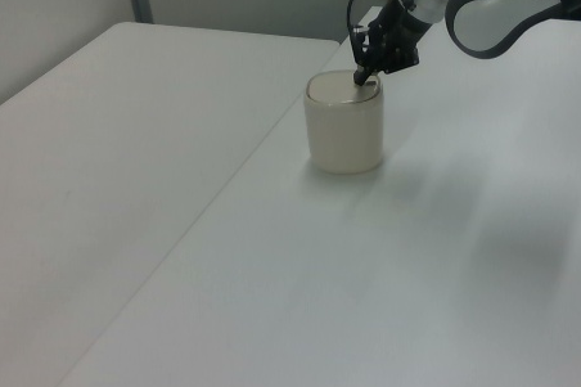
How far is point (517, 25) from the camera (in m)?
0.974
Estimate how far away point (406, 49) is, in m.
1.214
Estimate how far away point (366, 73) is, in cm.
125.9
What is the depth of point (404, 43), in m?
1.166
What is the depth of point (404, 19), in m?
1.135
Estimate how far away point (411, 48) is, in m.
1.213
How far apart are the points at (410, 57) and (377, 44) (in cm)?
6.6
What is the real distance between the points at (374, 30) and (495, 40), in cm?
24.3
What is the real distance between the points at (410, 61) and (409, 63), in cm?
0.6
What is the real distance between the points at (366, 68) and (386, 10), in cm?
11.4
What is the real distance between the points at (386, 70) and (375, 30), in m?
0.087
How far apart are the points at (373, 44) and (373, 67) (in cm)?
5.1
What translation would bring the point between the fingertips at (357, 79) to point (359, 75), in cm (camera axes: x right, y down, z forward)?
0.1, -0.3, -1.8
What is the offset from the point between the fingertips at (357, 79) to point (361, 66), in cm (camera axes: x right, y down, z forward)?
0.5, -1.4, -3.6
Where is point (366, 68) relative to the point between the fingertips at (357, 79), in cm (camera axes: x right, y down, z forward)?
1.3, -0.9, -3.8
